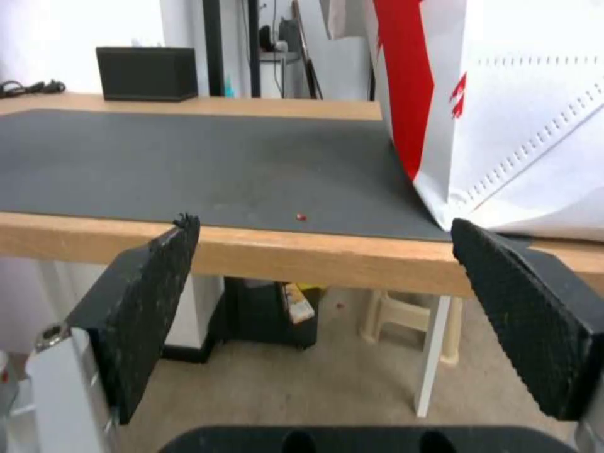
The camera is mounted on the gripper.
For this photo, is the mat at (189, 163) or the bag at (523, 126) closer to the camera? bag
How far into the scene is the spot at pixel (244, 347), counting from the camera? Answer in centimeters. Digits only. 126.9
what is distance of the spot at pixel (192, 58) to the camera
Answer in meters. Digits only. 0.810
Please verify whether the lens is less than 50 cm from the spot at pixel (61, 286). no
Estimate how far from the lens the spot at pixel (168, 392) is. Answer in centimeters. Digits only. 110.5
